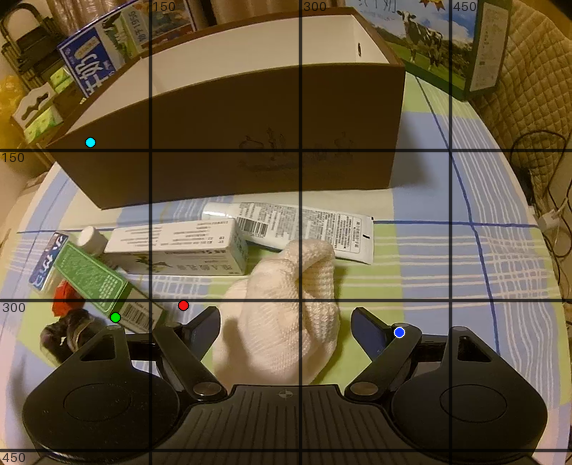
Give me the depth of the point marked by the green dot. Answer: 149 millimetres
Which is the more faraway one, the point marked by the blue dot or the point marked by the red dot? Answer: the point marked by the red dot
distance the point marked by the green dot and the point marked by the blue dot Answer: 168 millimetres
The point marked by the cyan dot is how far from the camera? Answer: 185 millimetres
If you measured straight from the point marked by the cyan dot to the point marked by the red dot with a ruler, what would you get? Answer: 175 millimetres
